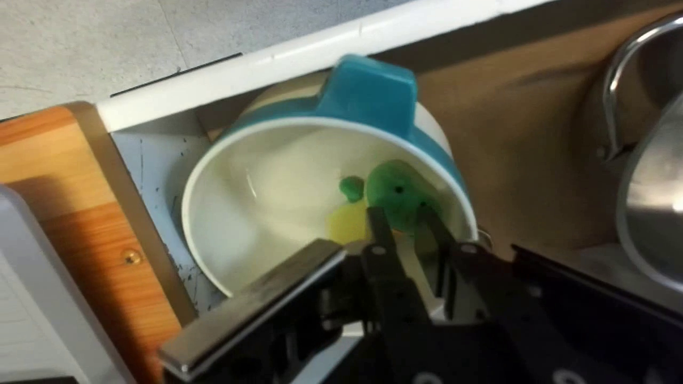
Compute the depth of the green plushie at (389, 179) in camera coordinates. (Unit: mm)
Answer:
Roughly 172 millimeters.
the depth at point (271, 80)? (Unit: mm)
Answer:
Roughly 132 millimeters.
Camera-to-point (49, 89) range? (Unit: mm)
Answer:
Roughly 724 millimeters.
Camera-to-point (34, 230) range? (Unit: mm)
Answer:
Roughly 132 millimeters.
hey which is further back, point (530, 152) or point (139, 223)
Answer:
Point (530, 152).
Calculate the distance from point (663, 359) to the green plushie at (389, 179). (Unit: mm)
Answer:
Roughly 107 millimeters.
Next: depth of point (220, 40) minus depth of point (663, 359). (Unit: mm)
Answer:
Roughly 577 millimeters.
